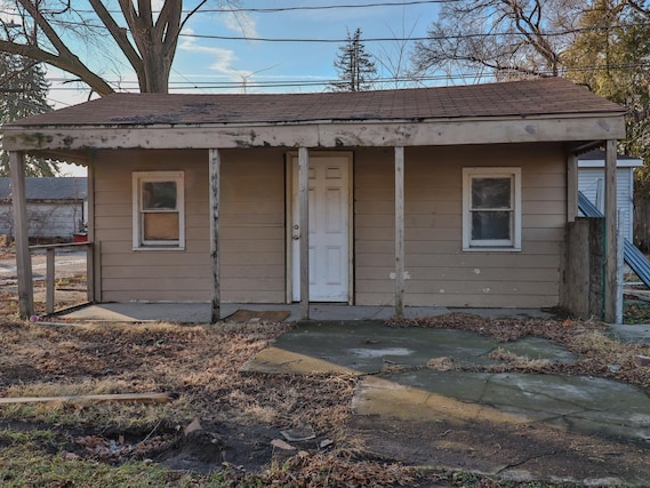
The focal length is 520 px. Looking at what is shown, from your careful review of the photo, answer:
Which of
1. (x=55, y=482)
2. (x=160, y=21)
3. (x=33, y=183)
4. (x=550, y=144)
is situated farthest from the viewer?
(x=33, y=183)

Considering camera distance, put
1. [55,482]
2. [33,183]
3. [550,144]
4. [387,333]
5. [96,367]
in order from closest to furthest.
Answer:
[55,482]
[96,367]
[387,333]
[550,144]
[33,183]

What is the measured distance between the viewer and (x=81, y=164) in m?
8.20

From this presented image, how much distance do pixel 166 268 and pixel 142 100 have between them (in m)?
2.75

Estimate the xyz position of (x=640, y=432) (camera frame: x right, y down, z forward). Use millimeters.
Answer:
(1819, 1087, 3000)

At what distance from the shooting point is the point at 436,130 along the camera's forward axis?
5.98m

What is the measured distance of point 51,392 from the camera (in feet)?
12.4

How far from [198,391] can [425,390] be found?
5.50 feet

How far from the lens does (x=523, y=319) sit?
647 cm

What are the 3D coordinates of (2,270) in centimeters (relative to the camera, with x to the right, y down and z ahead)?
(-881, 72, 1432)

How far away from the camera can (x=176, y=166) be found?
7817mm

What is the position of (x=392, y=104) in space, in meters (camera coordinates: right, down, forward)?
(0.92, -1.89, 7.09)

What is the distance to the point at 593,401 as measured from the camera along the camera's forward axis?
353 centimetres

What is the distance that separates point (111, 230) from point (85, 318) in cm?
167

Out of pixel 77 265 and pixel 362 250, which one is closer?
pixel 362 250

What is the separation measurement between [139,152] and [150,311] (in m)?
2.40

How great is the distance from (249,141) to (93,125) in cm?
192

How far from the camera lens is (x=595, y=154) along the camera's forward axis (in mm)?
16500

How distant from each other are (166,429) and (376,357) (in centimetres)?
209

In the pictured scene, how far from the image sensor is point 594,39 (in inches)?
753

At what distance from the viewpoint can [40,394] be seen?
374 cm
